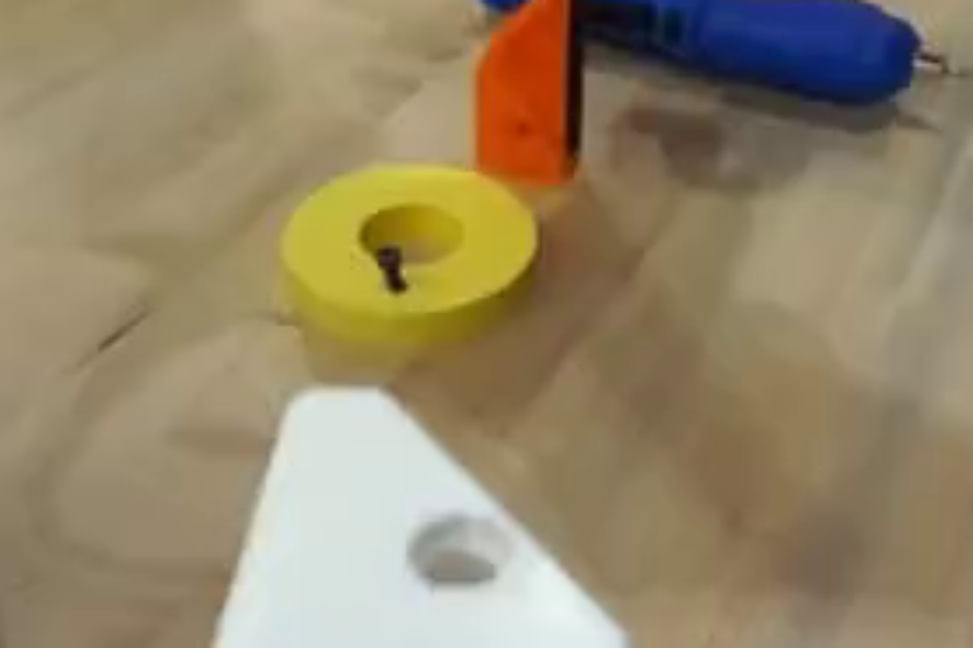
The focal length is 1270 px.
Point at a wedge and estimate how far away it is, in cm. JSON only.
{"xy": [530, 71], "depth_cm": 47.9}
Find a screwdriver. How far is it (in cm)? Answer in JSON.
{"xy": [705, 15], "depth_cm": 56.1}
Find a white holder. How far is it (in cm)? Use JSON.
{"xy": [428, 614], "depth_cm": 11.9}
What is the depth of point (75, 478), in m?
0.371
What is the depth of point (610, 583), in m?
0.349
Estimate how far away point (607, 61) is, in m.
0.590
